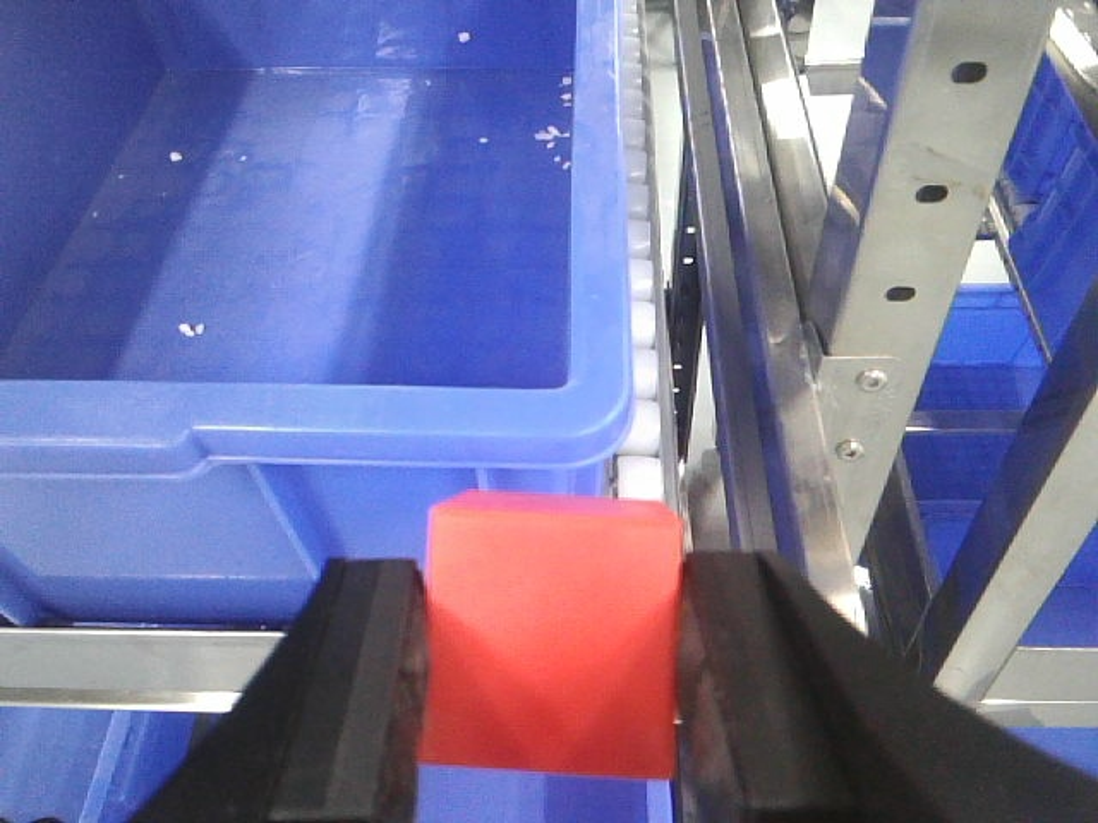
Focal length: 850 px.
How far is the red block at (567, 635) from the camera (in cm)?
11.1
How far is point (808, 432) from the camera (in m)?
0.399
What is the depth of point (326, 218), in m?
0.553
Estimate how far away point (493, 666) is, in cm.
11.1
